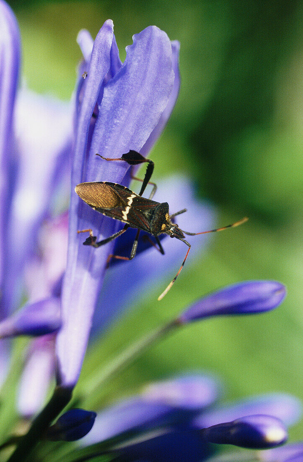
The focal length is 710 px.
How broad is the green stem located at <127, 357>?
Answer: 2 mm
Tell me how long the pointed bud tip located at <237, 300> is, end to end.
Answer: 17 mm
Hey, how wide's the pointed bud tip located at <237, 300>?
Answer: 5 mm
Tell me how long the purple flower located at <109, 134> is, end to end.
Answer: 48 mm
